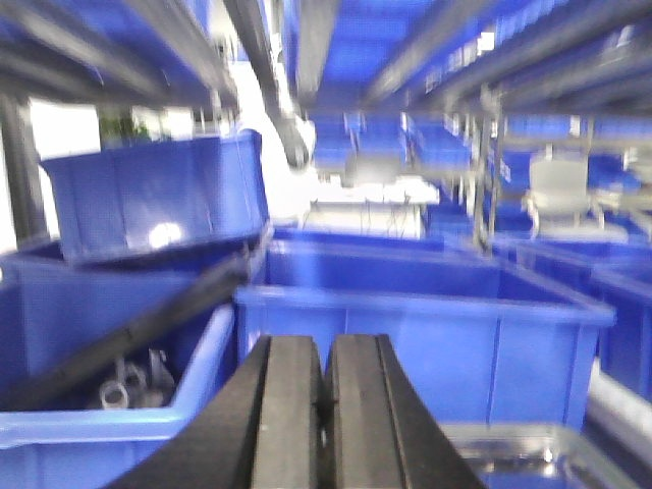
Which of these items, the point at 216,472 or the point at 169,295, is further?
the point at 169,295

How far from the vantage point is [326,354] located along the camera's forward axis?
63.2cm

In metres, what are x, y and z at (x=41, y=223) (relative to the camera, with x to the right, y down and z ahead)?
(-0.581, -0.005, 1.070)

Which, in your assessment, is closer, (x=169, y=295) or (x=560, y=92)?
(x=169, y=295)

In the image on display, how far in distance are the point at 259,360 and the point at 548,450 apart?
620mm

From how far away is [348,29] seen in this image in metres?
0.707

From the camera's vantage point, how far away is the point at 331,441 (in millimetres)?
86

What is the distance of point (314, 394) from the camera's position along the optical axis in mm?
97

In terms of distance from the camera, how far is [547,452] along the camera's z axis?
598 millimetres

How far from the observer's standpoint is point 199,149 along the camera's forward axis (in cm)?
83.2

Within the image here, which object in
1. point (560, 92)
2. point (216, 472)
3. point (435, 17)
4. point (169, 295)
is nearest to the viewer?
point (216, 472)

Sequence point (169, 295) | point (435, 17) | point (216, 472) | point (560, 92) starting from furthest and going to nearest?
point (560, 92) → point (169, 295) → point (435, 17) → point (216, 472)

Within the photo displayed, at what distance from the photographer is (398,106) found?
1129 mm

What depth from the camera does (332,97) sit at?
111.9 centimetres

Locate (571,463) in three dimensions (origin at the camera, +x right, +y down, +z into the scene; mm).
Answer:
(293, 272, 578)

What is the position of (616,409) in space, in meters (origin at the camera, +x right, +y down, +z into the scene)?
(0.408, 0.248, 0.682)

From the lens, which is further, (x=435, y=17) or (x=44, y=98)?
(x=44, y=98)

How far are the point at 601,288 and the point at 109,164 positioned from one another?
81.7 cm

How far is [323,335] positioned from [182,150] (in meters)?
0.403

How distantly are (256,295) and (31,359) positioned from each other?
0.429 m

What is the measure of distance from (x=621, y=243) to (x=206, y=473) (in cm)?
127.1

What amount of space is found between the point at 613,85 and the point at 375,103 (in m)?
0.465

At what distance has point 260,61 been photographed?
89.3 cm
